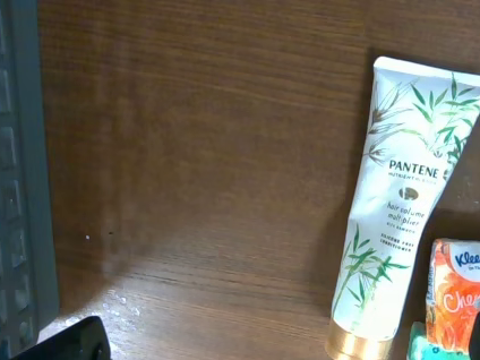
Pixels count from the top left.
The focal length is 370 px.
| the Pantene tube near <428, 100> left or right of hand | Right. |
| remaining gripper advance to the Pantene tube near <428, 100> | 169 mm. |
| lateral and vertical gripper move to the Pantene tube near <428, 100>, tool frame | Right by 87 mm, up by 29 mm. |
